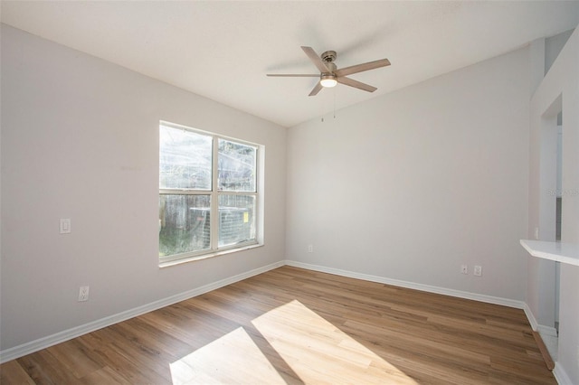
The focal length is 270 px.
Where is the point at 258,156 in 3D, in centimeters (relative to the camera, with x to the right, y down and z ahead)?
(-56, -64, 491)

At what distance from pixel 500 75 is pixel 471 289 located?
2.79m

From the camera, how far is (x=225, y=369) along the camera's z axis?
82.5 inches

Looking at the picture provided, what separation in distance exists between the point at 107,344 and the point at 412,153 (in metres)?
4.26

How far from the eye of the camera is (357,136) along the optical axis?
4531mm

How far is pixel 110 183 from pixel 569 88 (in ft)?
13.4

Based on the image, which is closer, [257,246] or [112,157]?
[112,157]

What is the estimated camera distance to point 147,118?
309 cm

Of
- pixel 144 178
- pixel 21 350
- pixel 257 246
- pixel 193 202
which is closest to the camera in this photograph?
pixel 21 350

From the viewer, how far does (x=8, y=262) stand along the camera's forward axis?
2.17m

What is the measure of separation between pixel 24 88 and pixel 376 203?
4263 millimetres

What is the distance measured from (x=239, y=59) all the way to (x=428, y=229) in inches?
132

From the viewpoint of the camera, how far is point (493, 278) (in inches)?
137

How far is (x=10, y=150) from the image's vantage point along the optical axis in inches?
85.3

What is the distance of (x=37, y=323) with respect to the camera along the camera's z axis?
231cm

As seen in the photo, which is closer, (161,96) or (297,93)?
(161,96)

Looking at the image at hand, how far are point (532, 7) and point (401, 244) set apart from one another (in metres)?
3.03

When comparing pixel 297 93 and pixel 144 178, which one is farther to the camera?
pixel 297 93

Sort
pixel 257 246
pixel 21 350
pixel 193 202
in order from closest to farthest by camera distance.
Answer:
pixel 21 350 < pixel 193 202 < pixel 257 246

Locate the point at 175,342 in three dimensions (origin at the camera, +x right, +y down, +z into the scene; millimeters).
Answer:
(-1024, 1350, 2461)

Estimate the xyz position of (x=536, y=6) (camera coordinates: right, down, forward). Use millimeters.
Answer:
(2317, -1747, 2564)

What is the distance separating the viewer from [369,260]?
4.40m

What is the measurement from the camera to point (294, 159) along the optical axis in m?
5.26
